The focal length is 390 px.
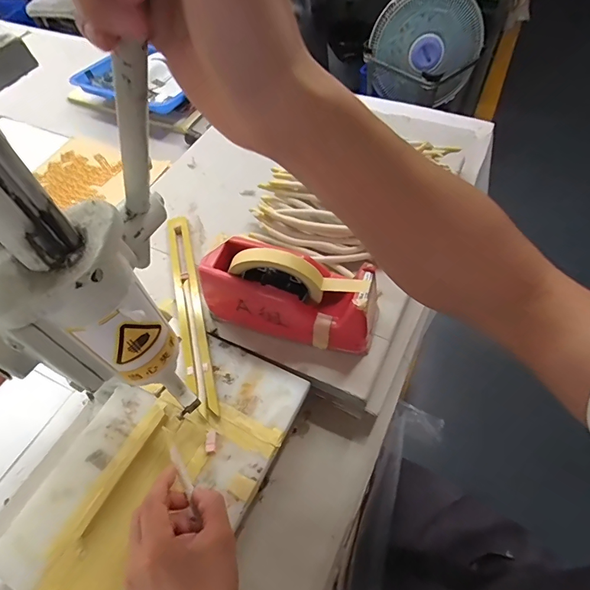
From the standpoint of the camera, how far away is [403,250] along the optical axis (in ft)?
0.852

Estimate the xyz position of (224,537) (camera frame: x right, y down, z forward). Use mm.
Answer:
(-61, 208, 337)

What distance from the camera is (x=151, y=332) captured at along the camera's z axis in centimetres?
28.0

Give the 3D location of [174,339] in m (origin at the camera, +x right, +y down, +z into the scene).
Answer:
(-0.096, 0.035, 0.315)

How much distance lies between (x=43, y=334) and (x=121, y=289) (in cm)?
5.1

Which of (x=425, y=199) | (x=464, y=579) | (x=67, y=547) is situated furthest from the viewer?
(x=464, y=579)

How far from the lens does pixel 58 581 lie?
1.169ft

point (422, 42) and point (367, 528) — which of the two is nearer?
point (367, 528)

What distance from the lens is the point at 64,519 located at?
0.387 meters

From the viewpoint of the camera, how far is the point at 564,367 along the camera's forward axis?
0.862ft

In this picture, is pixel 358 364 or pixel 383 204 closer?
pixel 383 204

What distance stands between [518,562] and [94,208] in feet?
1.909

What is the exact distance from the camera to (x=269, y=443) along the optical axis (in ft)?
1.356

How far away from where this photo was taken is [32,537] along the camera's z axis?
1.249 ft

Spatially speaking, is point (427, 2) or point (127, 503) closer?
point (127, 503)

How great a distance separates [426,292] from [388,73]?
1492 millimetres

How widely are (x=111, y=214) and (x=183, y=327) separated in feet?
0.896

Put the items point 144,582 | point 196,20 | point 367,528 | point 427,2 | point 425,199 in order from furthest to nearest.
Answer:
point 427,2 → point 367,528 → point 144,582 → point 425,199 → point 196,20

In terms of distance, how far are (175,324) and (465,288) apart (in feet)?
1.178

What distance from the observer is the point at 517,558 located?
470mm

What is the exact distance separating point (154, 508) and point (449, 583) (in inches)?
13.60

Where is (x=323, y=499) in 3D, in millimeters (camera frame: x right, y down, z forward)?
(31, 229, 439)

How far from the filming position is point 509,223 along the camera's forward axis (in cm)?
26.7
